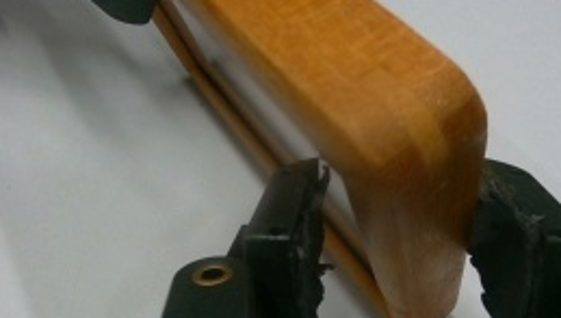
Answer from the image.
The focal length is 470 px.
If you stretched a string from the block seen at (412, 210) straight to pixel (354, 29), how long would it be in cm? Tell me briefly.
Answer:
Estimated: 3.0 cm.
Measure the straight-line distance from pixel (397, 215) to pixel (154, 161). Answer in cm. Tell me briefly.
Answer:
About 15.5 cm.
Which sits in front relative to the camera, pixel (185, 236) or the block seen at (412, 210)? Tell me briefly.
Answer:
I'd say the block seen at (412, 210).
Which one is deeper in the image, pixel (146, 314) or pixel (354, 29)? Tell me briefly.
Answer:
My answer is pixel (146, 314).
